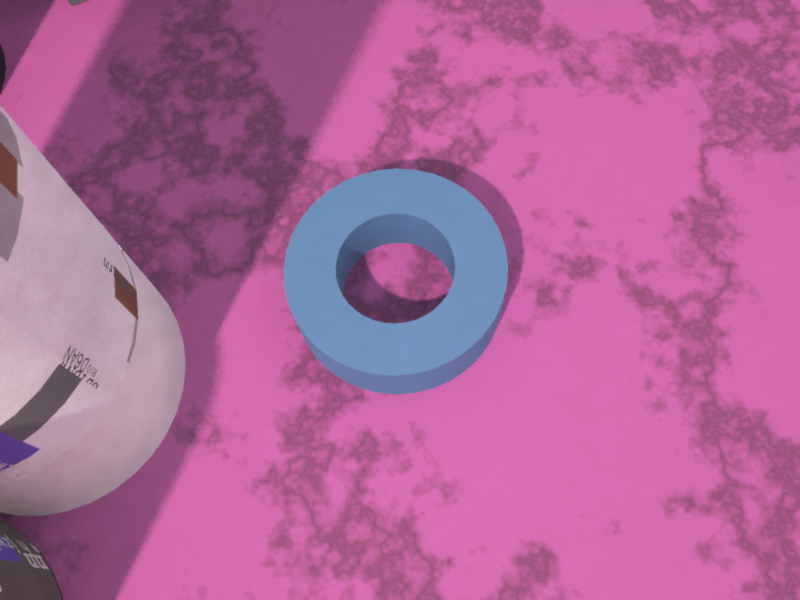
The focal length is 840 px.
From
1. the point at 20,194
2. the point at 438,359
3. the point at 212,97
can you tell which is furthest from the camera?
the point at 212,97

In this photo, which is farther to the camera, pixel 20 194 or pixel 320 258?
pixel 320 258

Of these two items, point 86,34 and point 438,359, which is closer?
point 438,359

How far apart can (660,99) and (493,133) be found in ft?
0.175

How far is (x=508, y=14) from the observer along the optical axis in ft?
0.903

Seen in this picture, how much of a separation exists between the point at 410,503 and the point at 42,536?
98 mm

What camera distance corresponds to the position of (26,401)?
0.533 feet

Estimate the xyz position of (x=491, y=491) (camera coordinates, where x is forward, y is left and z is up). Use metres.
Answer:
(0.220, -0.024, -0.050)

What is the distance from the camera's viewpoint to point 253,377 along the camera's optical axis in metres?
0.234

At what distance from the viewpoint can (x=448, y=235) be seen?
0.226 meters

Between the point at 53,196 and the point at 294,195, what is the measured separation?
0.102 meters

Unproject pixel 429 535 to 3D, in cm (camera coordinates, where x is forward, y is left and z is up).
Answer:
(21.7, -0.8, -6.1)

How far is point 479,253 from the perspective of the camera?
22.4 centimetres

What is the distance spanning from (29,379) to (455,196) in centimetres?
12.0

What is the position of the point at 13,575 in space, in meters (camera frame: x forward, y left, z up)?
(0.191, 0.088, -0.063)

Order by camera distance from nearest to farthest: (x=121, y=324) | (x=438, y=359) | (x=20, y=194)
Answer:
(x=20, y=194), (x=121, y=324), (x=438, y=359)

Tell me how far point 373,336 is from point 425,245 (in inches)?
1.56

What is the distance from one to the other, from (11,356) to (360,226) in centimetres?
10.3

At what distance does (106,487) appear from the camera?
0.220m

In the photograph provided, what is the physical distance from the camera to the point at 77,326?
0.168 metres

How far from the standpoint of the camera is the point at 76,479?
204 millimetres

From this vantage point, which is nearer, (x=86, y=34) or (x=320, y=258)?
(x=320, y=258)

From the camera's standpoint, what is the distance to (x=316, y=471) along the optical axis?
0.735 ft
